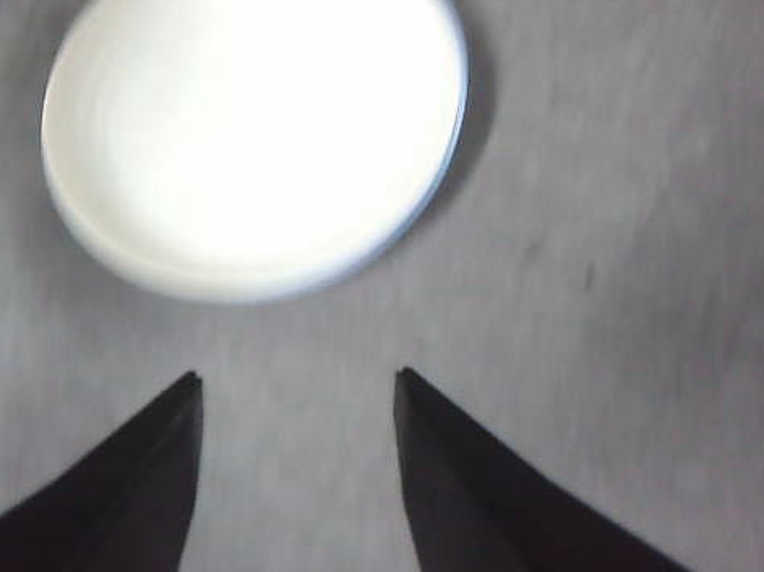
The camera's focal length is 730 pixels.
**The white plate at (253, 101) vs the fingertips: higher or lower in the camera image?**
higher

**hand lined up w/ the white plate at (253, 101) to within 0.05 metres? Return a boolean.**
true

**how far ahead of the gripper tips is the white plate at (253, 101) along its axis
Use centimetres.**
27.1

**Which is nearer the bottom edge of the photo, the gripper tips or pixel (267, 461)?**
pixel (267, 461)

